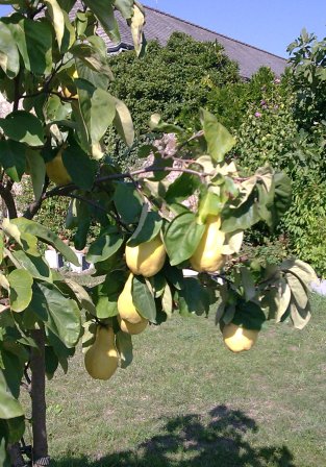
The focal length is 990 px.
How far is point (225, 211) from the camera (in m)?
1.435
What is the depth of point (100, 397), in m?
2.068
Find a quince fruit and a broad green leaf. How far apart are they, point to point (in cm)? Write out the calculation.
Quince fruit: pixel (209, 248), depth ≈ 145.0 cm
Broad green leaf: pixel (46, 237), depth ≈ 144.8 cm
Gap across the image ≈ 24.0 cm
Depth gap = 145.0 - 144.8 = 0.2 cm
Distance = sqrt(gap across the image^2 + depth gap^2) = sqrt(24.0^2 + 0.2^2) = 24.0 cm
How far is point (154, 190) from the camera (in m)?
1.479
